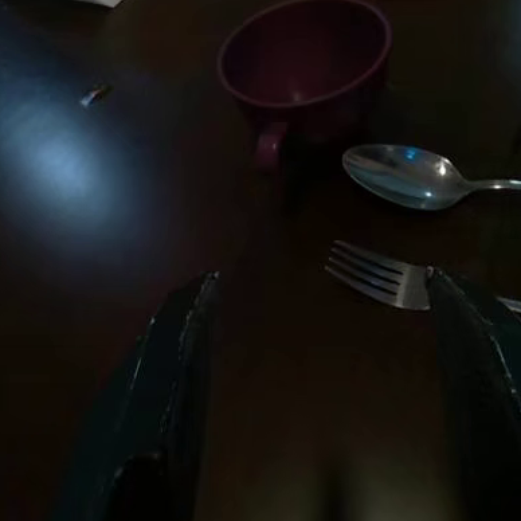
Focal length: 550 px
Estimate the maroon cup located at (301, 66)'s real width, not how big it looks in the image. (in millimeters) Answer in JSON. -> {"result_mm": 82}
